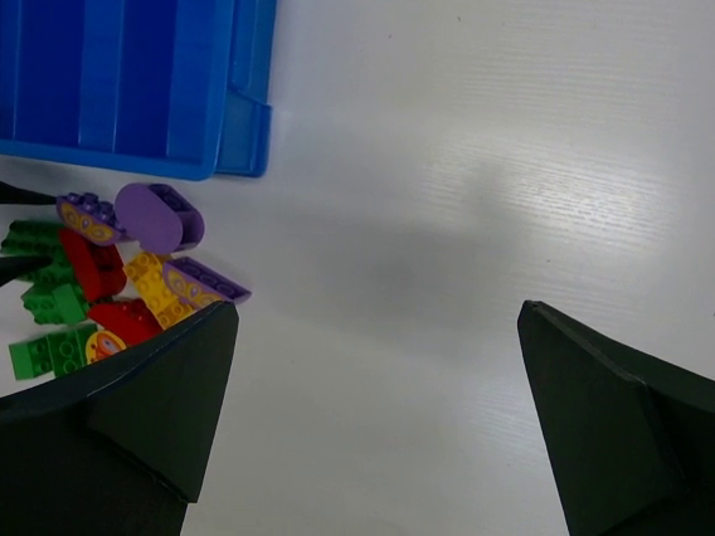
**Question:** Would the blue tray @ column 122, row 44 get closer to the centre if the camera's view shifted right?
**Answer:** no

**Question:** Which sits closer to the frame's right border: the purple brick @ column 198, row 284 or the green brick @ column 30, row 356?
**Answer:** the purple brick

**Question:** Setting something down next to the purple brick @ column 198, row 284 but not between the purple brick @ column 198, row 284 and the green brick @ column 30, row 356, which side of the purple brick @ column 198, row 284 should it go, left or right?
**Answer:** right

